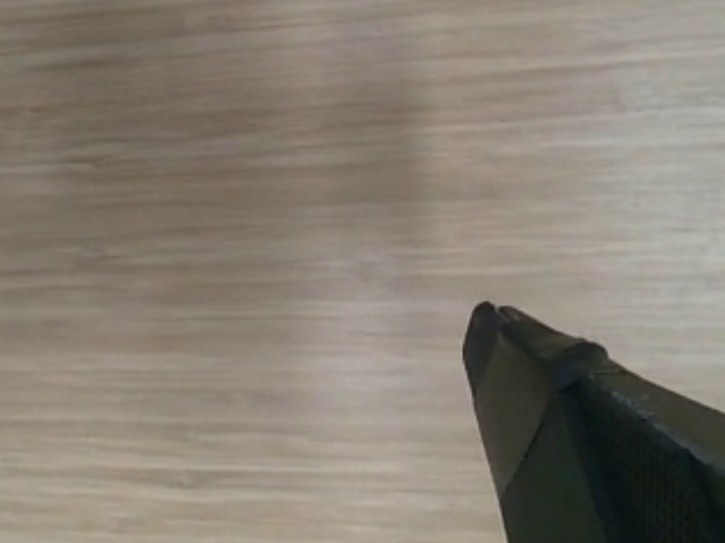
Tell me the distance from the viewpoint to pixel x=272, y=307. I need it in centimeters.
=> ~26.9 cm
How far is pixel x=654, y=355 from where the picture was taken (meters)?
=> ~0.264 m
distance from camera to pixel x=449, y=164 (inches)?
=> ~10.0 in
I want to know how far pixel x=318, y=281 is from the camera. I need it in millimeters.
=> ~266 mm
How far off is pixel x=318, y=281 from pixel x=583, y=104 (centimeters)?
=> ~8.7 cm
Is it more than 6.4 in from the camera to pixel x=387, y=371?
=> Yes
